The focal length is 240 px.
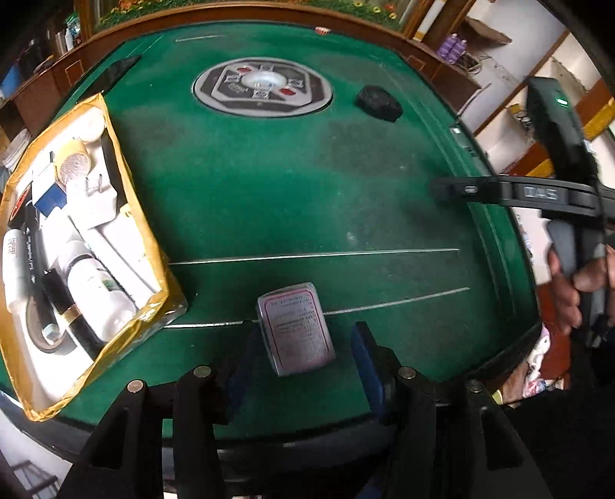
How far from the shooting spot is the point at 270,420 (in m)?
0.133

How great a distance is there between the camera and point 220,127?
0.203 m

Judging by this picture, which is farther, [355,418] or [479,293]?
[479,293]

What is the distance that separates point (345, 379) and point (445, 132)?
422mm

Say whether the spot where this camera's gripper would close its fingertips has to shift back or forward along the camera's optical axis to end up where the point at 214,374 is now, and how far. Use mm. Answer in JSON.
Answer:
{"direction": "back", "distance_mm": 56}

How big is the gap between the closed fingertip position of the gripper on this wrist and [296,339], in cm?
1.2

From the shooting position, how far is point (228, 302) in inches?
6.07

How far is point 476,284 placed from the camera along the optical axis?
217mm

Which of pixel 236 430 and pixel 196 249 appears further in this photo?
pixel 196 249

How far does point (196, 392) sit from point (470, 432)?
3.45 inches

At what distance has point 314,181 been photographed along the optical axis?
204 millimetres

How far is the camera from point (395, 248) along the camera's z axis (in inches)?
7.92

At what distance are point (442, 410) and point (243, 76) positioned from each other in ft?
1.269

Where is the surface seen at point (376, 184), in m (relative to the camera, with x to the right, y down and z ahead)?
(0.074, -0.081, 0.222)

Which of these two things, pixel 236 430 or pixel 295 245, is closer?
pixel 236 430

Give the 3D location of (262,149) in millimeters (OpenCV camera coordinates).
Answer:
(-40, -111, 204)

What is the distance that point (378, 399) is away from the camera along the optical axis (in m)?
0.071

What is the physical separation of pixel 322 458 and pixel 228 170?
0.245m

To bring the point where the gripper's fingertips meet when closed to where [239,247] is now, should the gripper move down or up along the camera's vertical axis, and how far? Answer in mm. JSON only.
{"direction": "up", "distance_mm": 48}

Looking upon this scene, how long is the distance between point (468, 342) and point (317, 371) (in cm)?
16.4

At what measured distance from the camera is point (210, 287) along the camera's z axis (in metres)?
0.154

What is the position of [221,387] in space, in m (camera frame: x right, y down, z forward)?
(-0.028, 0.043, 0.071)

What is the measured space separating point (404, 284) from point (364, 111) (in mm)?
240

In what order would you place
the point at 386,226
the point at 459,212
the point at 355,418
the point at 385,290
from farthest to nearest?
1. the point at 459,212
2. the point at 386,226
3. the point at 385,290
4. the point at 355,418

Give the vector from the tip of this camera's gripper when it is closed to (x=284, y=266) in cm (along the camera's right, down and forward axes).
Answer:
(-1.4, -3.3, 4.1)

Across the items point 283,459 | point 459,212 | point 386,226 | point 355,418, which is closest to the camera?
point 283,459

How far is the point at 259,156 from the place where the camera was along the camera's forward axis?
200 millimetres
